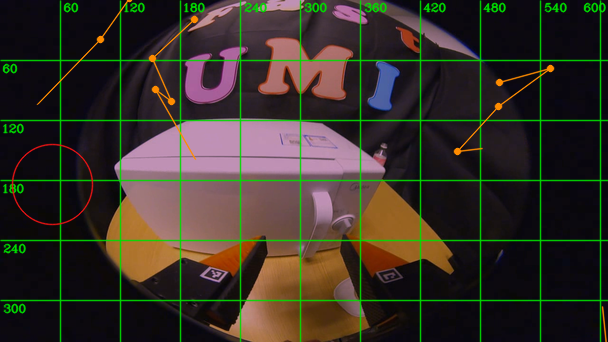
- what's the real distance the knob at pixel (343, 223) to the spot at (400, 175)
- The distance of the knob at pixel (343, 223) from the spot at (400, 175) is about 75.8 centimeters.
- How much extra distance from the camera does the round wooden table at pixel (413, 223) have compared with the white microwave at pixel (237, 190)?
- Relative to the white microwave at pixel (237, 190), the round wooden table at pixel (413, 223) is further back by 21.2 centimeters.
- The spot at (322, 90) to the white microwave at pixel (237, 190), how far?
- A string stretched from the spot at (322, 90) to the white microwave at pixel (237, 190) would measure 54.3 centimeters.
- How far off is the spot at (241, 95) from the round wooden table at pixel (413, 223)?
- The vector from the round wooden table at pixel (413, 223) to the spot at (241, 95) has a length of 79.5 centimeters.
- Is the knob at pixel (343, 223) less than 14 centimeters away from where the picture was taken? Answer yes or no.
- no
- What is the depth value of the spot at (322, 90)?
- Along the camera's viewing axis, the spot at (322, 90) is 50.6 centimeters out.
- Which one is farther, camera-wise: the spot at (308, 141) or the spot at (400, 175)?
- Comparing how far the spot at (308, 141) and the spot at (400, 175) are from the camera, the farther is the spot at (400, 175).
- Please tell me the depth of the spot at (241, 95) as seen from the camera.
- The scene depth at the spot at (241, 95) is 48.2 centimeters.
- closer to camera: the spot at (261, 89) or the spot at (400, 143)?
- Weighing the spot at (261, 89) against the spot at (400, 143) for camera distance, the nearer is the spot at (261, 89).
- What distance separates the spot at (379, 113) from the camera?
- The spot at (379, 113) appears at a camera distance of 58.9 centimeters.
